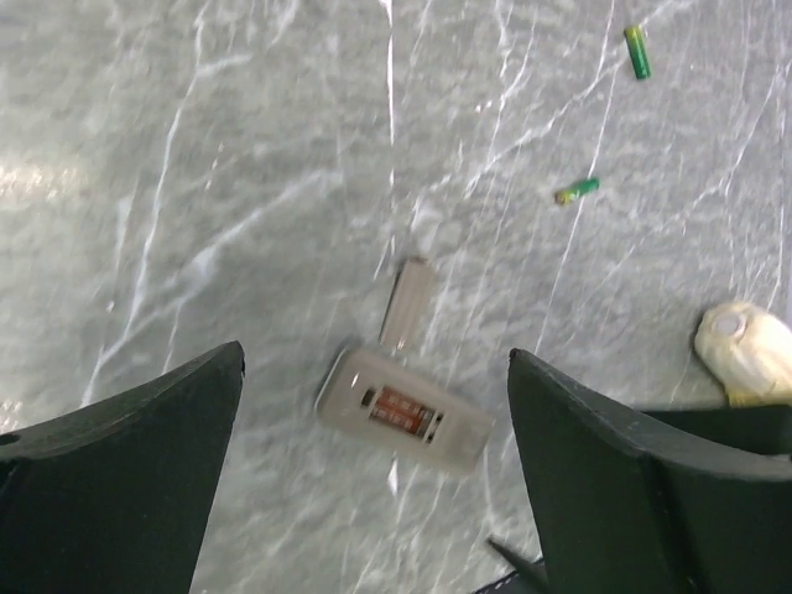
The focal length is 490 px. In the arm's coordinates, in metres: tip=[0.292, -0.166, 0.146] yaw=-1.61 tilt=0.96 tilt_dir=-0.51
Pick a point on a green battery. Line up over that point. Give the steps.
Green battery: pixel (634, 36)
Where the gripper would land: (250, 317)
Gap right in the image ≈ 0.312 m
Gap up in the image ≈ 0.220 m
Image right, in the arm's axes = (cos(yaw), sin(yaw)) = (cos(-1.61), sin(-1.61)) = (-0.039, -0.999)
Image up, in the arm's axes = (-sin(yaw), cos(yaw)) = (0.999, -0.039)
Move = gap right × image right + gap up × image up = 0.312 × (-0.039, -0.999) + 0.220 × (0.999, -0.039) = (0.208, -0.320) m
New position = tip + move = (0.292, -0.166) + (0.208, -0.320) = (0.500, -0.486) m
Distance to move = √(0.208² + (-0.320)²) = 0.382 m
Lined up to begin with (within 0.02 m)? 0.382 ≥ 0.02, so no
